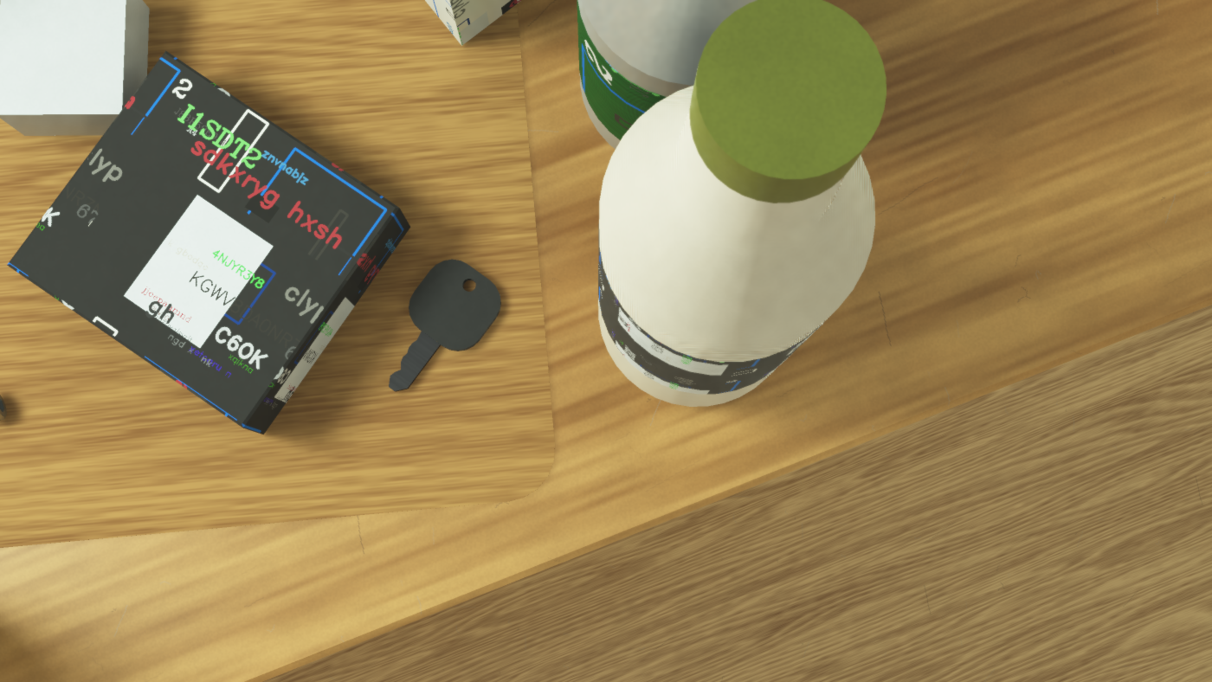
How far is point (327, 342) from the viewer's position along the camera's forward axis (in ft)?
1.53

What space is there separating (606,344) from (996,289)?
0.398 ft

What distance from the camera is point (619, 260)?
32.8 centimetres

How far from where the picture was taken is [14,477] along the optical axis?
1.518ft

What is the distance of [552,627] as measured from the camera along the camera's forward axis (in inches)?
51.37

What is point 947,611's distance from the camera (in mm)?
1309

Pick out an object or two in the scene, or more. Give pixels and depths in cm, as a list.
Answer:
- key (447, 316): 46.7 cm
- bottle (741, 204): 26.5 cm

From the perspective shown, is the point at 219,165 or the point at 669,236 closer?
the point at 669,236

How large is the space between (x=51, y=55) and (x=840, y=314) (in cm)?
24.8

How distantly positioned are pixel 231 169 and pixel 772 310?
0.648ft

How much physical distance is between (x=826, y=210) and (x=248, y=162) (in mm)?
216

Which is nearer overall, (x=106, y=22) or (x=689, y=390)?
(x=689, y=390)

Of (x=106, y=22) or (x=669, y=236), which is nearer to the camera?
(x=669, y=236)

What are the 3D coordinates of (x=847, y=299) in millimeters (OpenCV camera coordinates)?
(74, -13, 472)

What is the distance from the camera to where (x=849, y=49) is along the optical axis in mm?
243

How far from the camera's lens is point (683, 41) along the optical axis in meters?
0.38

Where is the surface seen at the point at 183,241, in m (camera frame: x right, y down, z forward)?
(-0.121, -0.028, 0.443)

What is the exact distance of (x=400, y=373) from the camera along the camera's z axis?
465mm
